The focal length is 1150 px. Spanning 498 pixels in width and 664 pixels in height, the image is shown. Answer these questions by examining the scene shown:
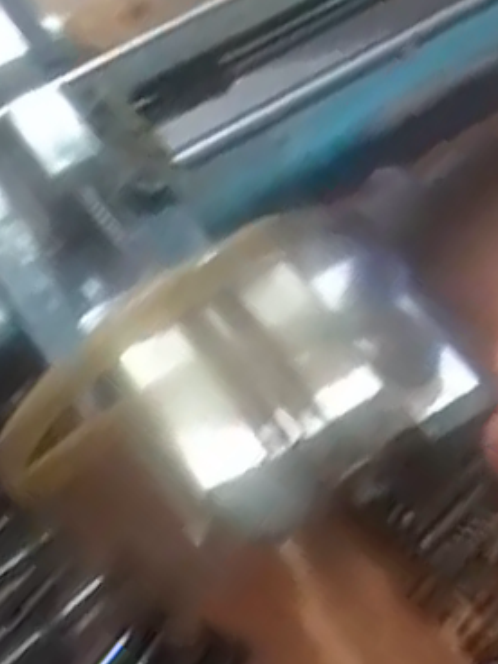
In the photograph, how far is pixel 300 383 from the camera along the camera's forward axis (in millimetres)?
267

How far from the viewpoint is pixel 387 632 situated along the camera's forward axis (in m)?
0.401

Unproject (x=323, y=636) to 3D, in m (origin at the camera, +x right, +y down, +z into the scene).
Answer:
(0.025, 0.102, 0.397)

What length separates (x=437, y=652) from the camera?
1.314ft

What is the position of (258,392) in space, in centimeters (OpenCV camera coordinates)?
(0.2, 1.4, 26.7)

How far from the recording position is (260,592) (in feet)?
1.308

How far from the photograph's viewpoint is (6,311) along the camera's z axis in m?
0.347

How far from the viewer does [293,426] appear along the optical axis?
0.262 metres

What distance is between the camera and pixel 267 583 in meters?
0.401

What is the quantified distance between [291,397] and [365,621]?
0.162m

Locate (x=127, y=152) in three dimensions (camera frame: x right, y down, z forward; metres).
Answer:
(-0.040, -0.059, 0.372)

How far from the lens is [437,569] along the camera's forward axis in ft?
1.321

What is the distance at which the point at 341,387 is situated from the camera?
10.65 inches
